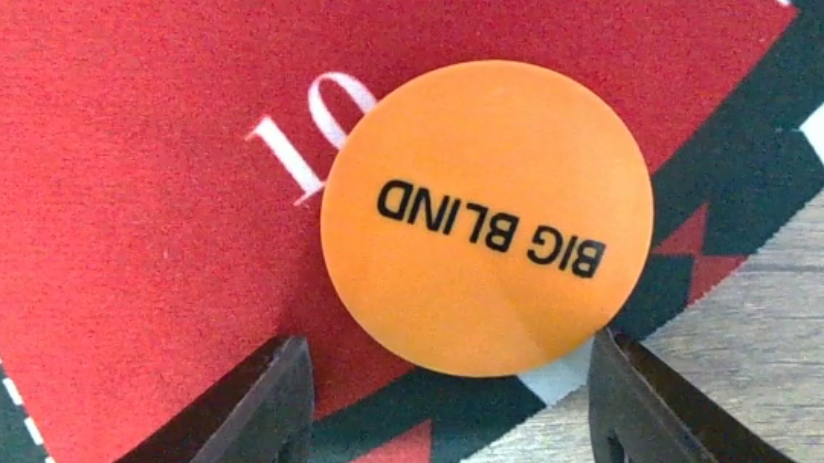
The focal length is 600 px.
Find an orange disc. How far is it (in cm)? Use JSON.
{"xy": [489, 207], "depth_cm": 8.5}
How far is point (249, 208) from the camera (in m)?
0.088
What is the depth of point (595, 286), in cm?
8.9
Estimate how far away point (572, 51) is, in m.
0.085
